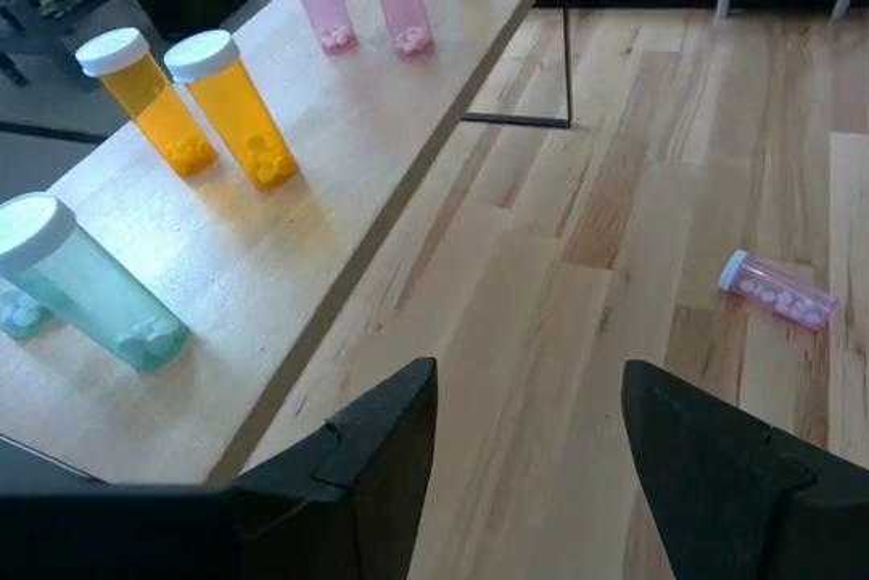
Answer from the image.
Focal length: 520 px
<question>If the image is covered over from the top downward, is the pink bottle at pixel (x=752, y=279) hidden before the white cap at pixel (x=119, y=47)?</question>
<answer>no</answer>
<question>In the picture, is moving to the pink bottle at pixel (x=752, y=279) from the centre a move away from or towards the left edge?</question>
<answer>away from</answer>
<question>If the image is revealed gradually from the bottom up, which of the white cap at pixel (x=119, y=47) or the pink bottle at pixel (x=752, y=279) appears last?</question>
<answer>the white cap</answer>
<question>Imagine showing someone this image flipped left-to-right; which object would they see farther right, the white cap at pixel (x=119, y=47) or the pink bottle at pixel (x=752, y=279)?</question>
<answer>the white cap</answer>
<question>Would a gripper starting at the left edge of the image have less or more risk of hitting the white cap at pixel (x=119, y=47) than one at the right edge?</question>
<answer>more</answer>
